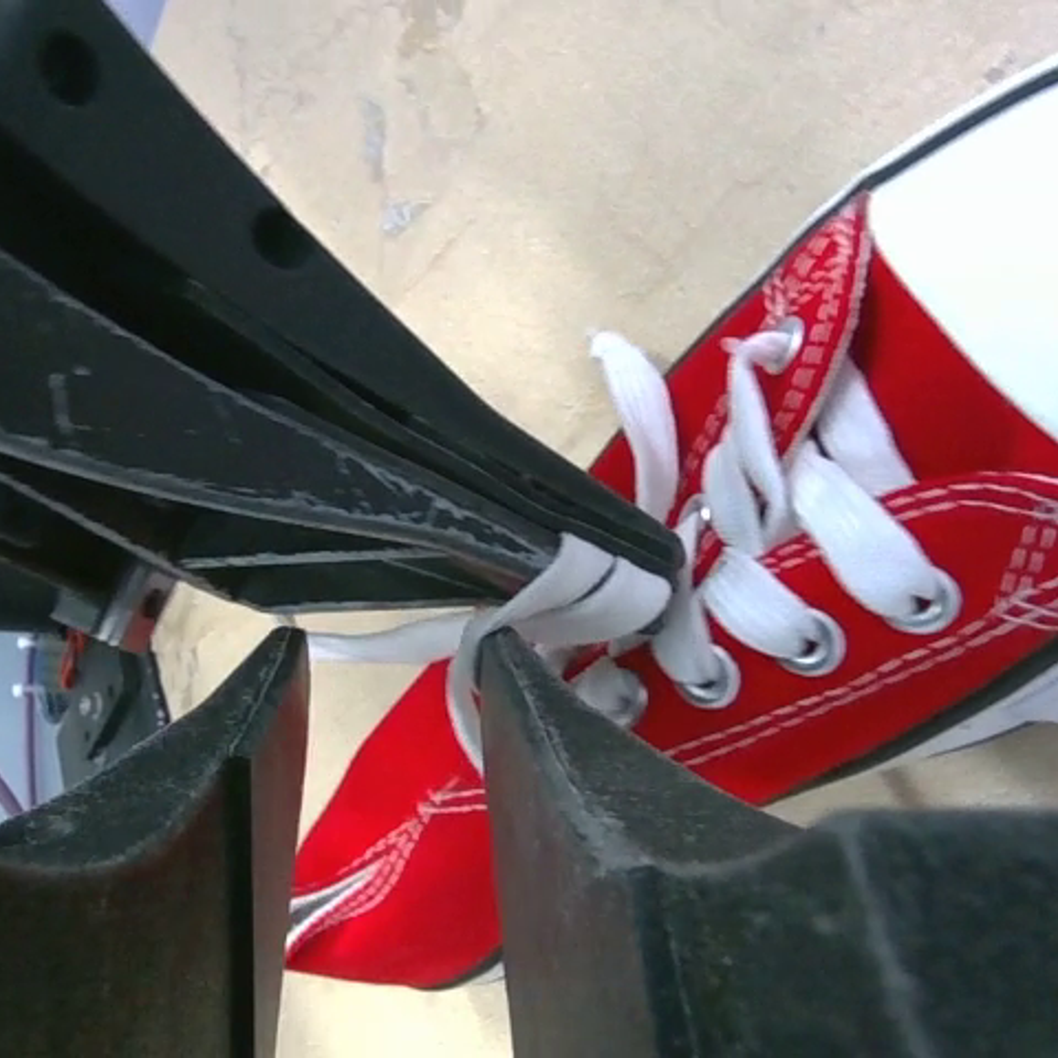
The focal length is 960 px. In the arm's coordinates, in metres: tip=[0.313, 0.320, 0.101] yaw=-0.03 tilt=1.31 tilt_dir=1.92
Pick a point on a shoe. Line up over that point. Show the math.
Shoe: at (970, 450)
Spot straight below the gripper: (570, 657)
Offset right in the picture ≈ 0.069 m
Offset up in the picture ≈ 0.021 m
Picture right, in the arm's axes = (cos(yaw), sin(yaw)) = (cos(-0.03), sin(-0.03)) = (1.000, -0.030)
Picture up, in the arm's axes = (-sin(yaw), cos(yaw)) = (0.030, 1.000)
Move = offset right × picture right + offset up × picture up = 0.069 × (1.000, -0.030) + 0.021 × (0.030, 1.000) = (0.070, 0.019) m
Target = tip + move = (0.313, 0.320) + (0.070, 0.019) = (0.383, 0.339) m
Length of the move = √(0.070² + 0.019²) = 0.073 m
Lined up before moving (within 0.02 m)? 0.073 ≥ 0.02, so no
